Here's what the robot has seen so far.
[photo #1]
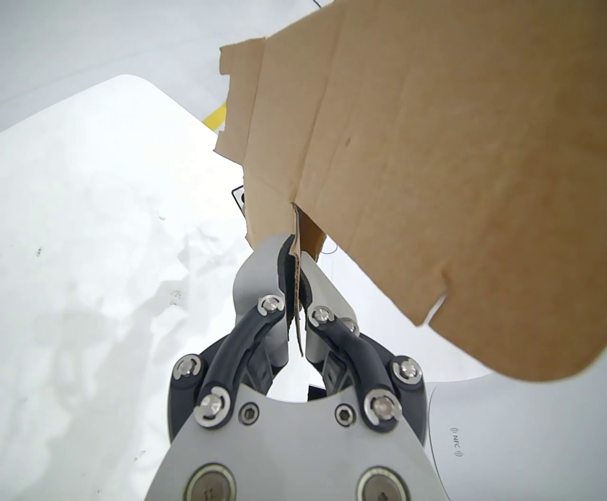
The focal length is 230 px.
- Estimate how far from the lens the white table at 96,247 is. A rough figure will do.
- Approximately 29 cm.
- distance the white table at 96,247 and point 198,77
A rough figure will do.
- Approximately 212 cm.
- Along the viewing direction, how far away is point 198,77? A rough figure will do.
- Approximately 176 cm.
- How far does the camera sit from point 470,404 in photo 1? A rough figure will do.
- Approximately 34 cm.
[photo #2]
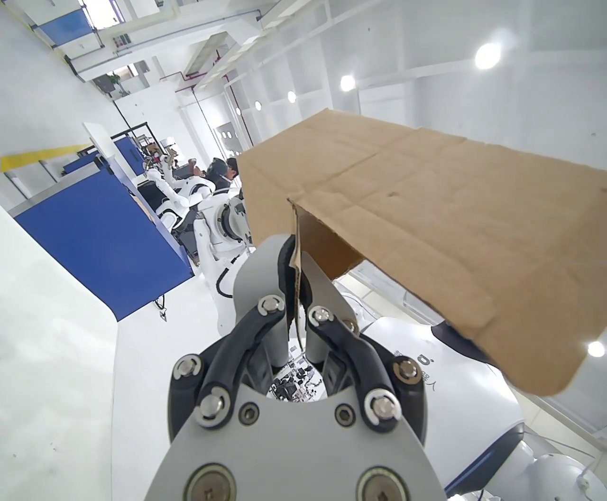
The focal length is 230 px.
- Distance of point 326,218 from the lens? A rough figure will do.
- Approximately 10 cm.
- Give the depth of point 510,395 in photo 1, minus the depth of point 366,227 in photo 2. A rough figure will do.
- 21 cm.
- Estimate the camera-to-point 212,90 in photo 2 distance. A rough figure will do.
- Approximately 695 cm.
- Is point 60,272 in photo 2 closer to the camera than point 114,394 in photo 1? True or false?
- False.
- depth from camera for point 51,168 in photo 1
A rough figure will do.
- Approximately 29 cm.
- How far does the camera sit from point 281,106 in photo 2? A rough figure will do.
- Approximately 652 cm.
